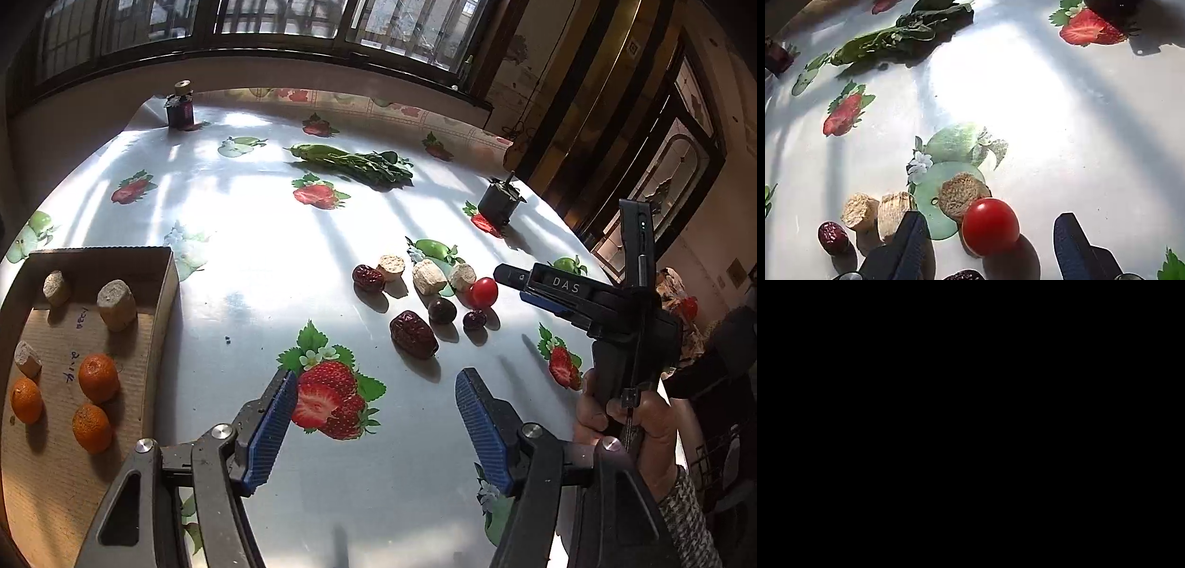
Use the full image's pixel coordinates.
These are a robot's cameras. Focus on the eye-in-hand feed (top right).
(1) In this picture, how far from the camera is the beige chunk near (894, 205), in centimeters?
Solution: 18.4 centimeters
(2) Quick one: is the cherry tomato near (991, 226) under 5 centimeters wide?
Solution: yes
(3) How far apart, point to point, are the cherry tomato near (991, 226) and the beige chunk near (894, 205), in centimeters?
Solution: 6.7 centimeters
